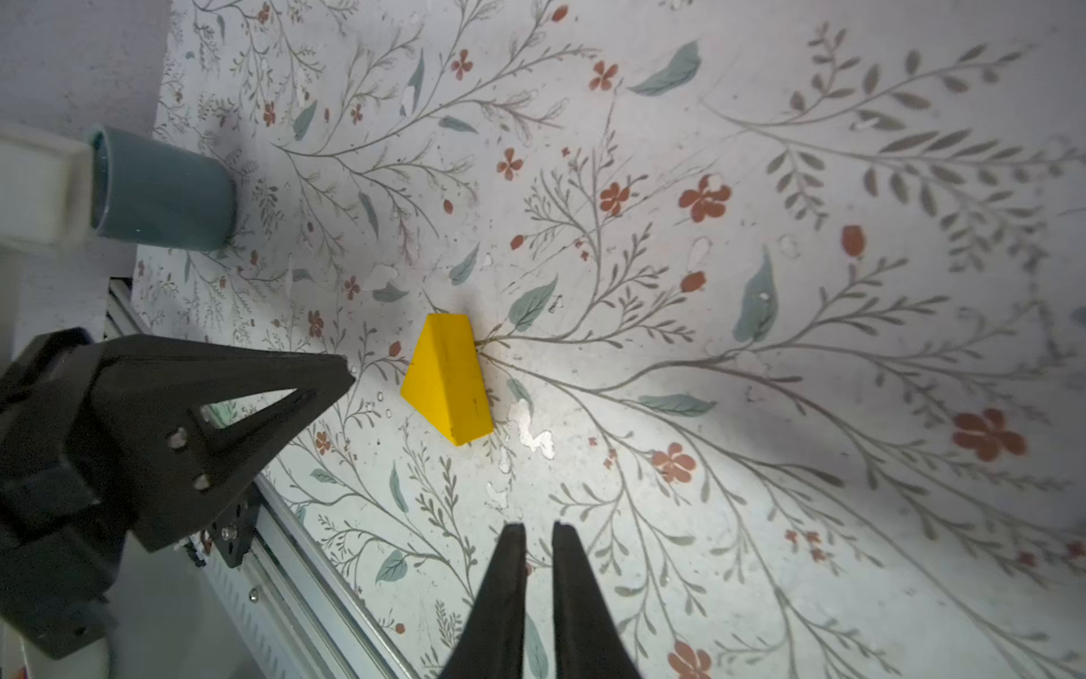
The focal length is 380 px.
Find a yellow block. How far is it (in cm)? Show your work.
Position in the image: (443, 387)
Edges: (426, 319), (455, 444)
Span in the image = sqrt((455 - 426)**2 + (444 - 319)**2) = 128 px
True span ~ 5.4 cm
Depth = focal length * true span / span in the image = 380 * 5.4 / 128 = 16.0 cm
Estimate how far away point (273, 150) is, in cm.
29.3
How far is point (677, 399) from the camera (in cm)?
14.9
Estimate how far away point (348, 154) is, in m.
0.248
